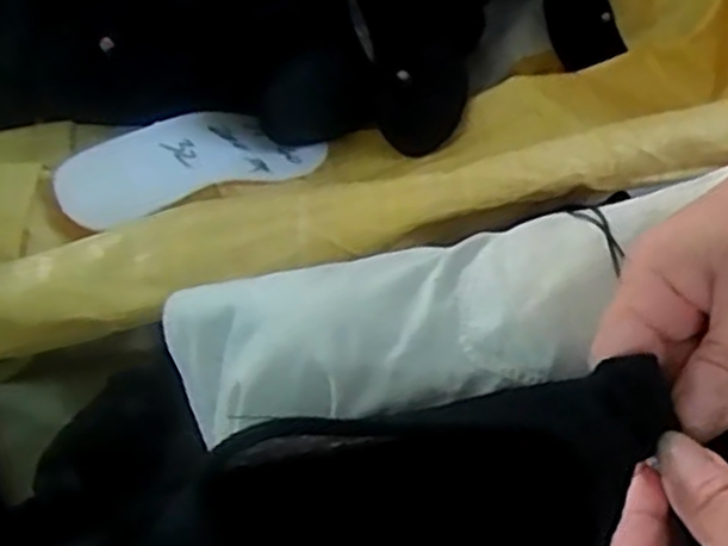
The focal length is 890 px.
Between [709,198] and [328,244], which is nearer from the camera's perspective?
[709,198]

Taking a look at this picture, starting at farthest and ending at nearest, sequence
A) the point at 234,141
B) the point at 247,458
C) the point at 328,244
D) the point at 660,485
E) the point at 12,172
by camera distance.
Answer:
the point at 234,141 > the point at 12,172 > the point at 328,244 > the point at 247,458 > the point at 660,485

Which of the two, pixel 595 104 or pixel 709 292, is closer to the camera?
pixel 709 292

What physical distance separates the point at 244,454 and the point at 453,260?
0.448 ft

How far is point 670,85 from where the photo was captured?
82.4 centimetres

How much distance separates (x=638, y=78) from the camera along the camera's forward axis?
32.74 inches

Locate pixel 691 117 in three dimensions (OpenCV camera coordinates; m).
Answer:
(0.251, -0.119, 0.671)

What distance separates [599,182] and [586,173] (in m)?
0.017

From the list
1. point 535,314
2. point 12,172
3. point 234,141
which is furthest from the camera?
point 234,141

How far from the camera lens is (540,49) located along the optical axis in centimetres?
102.9

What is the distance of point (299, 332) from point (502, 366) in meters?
0.088

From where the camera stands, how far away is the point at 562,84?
842 mm

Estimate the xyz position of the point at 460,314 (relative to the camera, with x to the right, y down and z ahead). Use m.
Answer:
(0.041, 0.017, 0.373)

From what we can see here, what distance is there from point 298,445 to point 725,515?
0.481 feet

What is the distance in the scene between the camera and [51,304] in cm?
62.0

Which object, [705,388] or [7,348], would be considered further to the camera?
[7,348]

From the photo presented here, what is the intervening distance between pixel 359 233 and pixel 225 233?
0.099m

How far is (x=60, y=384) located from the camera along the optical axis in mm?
841

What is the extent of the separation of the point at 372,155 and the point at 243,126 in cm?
13.4

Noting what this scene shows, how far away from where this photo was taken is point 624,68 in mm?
834

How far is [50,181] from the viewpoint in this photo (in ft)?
2.551

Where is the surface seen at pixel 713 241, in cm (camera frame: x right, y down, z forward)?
(11.7, -1.1, 29.3)

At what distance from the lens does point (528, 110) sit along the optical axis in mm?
809
